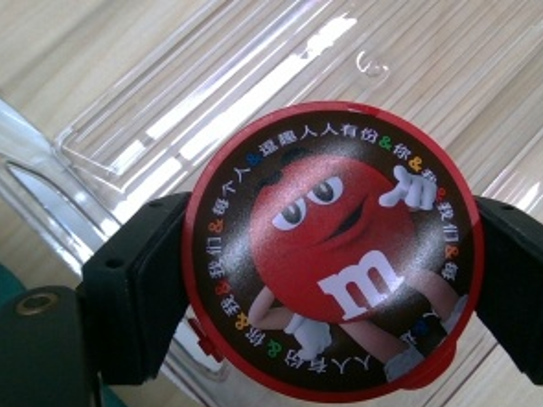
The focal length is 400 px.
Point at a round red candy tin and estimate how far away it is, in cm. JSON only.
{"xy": [334, 244], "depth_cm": 7.2}
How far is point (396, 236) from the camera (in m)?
0.07
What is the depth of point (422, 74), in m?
0.18
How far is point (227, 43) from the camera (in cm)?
18.3
